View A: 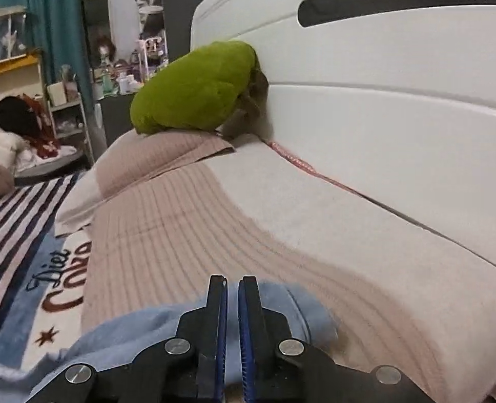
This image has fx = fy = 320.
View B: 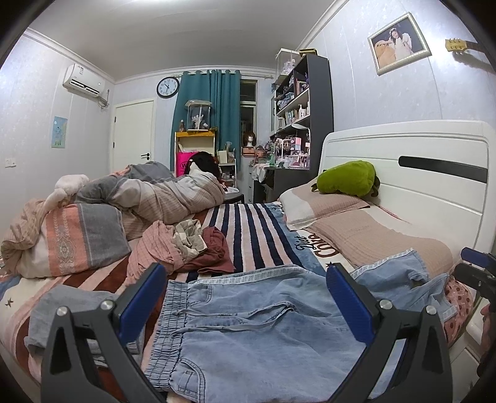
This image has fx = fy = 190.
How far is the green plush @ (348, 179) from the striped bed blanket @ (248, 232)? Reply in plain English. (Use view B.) A string stretched from the green plush @ (348, 179) to the striped bed blanket @ (248, 232) would measure 60.7 cm.
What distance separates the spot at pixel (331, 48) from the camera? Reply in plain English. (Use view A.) The spot at pixel (331, 48) is at a depth of 46.0 cm.
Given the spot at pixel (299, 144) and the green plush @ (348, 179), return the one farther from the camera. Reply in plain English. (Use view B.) Measured from the camera, the farther of the spot at pixel (299, 144) and the green plush @ (348, 179) is the spot at pixel (299, 144).
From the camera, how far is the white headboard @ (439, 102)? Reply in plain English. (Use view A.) Relative to the camera, the white headboard @ (439, 102) sits at a depth of 30.0 cm.
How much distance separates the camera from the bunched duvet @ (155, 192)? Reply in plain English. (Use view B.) Looking through the camera, the bunched duvet @ (155, 192) is about 81.6 cm away.
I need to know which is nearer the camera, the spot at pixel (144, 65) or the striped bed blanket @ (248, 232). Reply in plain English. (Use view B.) Between the spot at pixel (144, 65) and the striped bed blanket @ (248, 232), the lens is nearest to the striped bed blanket @ (248, 232).
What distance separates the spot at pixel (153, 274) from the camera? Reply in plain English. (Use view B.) The depth of the spot at pixel (153, 274) is 9.4 cm.
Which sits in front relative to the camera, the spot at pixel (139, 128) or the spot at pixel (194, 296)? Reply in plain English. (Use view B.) Of the spot at pixel (139, 128) and the spot at pixel (194, 296), the one in front from the camera's view is the spot at pixel (194, 296).
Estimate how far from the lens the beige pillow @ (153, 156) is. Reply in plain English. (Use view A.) The depth of the beige pillow @ (153, 156) is 65.4 cm.
